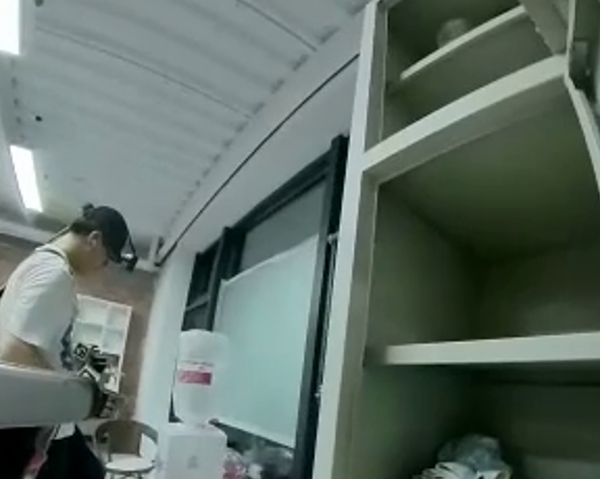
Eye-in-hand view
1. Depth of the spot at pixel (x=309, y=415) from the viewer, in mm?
1285
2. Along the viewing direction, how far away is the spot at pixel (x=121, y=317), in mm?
3903
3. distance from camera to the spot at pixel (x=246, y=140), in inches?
96.9
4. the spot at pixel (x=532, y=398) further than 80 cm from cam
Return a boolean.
False
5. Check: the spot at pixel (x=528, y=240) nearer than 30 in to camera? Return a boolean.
True
